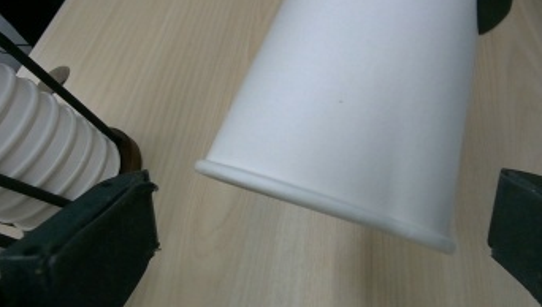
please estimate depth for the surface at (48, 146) Looks like 21.9 centimeters.
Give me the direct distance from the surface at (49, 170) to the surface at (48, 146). They're about 1.5 centimeters apart.
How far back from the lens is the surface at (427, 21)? 8.5 centimeters or so.
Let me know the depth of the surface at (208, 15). I'd estimate 35.9 centimeters.
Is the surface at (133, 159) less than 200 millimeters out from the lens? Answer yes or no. No
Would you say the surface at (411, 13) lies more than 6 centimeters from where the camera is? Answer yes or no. Yes
